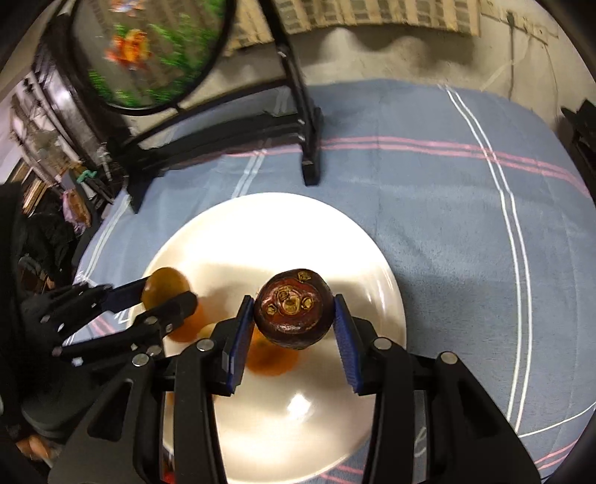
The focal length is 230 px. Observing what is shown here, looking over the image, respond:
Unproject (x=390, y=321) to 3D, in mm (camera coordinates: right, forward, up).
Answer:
(59, 127, -48)

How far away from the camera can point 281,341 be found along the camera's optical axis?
4.05 inches

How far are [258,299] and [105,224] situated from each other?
18.19 inches

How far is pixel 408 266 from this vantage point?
16.7cm

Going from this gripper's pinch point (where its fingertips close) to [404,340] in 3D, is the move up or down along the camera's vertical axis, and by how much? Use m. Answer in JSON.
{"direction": "down", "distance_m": 0.020}

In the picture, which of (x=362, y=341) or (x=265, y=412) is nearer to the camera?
(x=362, y=341)

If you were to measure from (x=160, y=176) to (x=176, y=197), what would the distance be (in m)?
0.124

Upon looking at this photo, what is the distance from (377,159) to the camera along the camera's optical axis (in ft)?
0.751

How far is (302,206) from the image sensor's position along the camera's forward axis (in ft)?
0.636

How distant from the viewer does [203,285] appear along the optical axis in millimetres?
213

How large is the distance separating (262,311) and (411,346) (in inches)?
4.38

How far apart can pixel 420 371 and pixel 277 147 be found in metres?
0.312

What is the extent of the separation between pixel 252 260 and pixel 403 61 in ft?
2.843

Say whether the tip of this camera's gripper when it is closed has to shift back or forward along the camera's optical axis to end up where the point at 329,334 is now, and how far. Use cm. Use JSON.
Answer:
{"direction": "forward", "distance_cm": 2.6}

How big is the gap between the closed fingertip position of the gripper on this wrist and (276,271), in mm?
70

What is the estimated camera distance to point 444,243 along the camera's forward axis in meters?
0.162

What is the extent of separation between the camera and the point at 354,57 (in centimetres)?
60.9

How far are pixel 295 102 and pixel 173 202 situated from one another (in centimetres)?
22.5

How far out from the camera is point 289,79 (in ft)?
0.655

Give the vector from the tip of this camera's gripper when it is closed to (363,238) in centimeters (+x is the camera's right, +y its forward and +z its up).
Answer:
(4.8, 2.9, 4.0)

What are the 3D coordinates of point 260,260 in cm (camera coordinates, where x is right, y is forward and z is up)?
(-3.1, 20.6, -1.6)

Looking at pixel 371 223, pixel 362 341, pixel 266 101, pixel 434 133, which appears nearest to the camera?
pixel 362 341

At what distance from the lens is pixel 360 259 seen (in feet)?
0.520

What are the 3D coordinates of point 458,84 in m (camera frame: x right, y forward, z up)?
(0.612, 0.532, 0.597)

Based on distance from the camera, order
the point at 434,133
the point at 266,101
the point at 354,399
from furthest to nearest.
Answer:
the point at 266,101
the point at 434,133
the point at 354,399

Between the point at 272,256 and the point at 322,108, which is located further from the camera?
the point at 322,108
